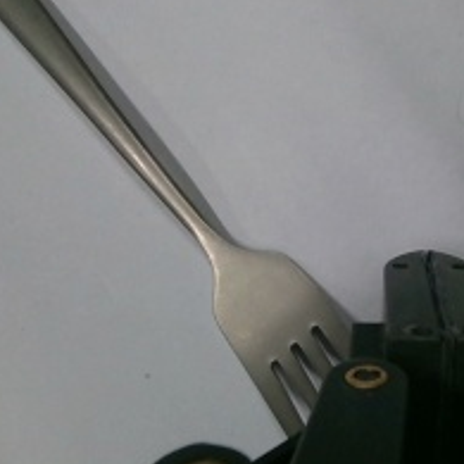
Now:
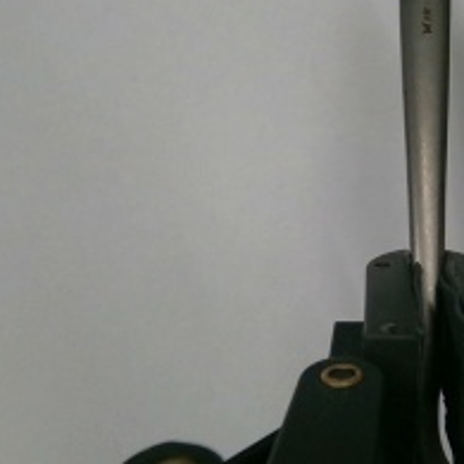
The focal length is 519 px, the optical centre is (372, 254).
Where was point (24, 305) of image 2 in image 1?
out of view
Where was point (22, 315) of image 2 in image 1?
out of view
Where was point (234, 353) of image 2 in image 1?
[216, 168]
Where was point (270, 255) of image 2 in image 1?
[230, 55]
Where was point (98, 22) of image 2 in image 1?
out of view
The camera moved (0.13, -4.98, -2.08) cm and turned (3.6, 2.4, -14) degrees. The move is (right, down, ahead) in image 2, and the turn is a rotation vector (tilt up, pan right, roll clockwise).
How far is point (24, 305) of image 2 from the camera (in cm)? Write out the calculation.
In image 1: out of view, so can't triangulate
Depth by eye: about 14.8 cm
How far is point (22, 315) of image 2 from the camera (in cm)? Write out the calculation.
In image 1: out of view, so can't triangulate
Depth by eye: about 14.8 cm
